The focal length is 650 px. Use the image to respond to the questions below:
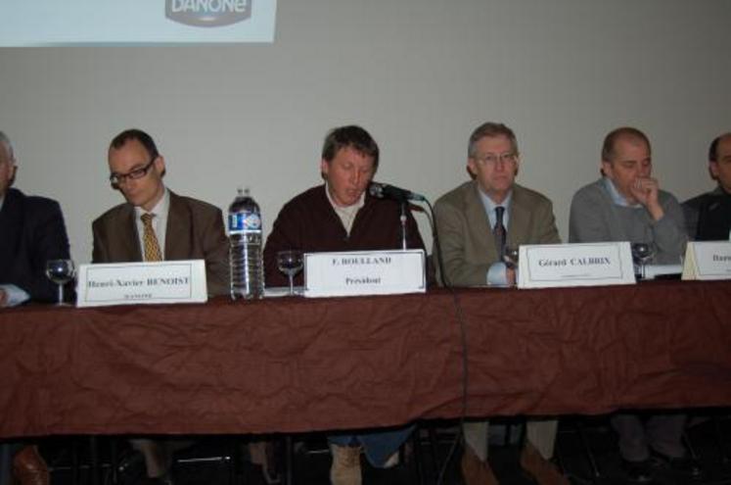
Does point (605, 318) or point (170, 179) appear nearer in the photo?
point (605, 318)

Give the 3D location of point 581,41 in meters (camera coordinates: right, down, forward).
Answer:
(1.27, -1.18, 3.83)

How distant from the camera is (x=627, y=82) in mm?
3875

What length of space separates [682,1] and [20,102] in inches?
152

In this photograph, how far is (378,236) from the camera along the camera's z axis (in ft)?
9.82

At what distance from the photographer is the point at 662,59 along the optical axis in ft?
12.8

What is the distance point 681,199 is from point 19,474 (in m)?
3.75

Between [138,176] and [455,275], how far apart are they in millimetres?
1414

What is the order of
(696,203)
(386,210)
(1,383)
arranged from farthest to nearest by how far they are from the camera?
(696,203), (386,210), (1,383)

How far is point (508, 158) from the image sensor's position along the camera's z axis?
2922 mm

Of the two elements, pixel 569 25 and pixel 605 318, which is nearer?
pixel 605 318

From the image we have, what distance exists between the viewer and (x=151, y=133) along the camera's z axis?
355cm

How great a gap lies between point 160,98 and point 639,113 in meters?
2.77

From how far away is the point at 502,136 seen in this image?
2943 millimetres

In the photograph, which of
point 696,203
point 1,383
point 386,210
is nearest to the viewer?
point 1,383

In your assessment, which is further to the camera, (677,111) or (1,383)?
(677,111)

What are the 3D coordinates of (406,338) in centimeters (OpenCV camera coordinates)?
(11, 26, 176)

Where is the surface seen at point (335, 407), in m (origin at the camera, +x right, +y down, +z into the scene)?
(-0.08, 0.44, 1.74)

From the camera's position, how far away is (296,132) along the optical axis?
3641 mm

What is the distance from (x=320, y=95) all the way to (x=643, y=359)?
7.91ft

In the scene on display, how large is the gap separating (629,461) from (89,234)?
2.91 metres

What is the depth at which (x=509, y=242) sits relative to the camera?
287cm

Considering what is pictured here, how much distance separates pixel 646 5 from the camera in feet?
12.8
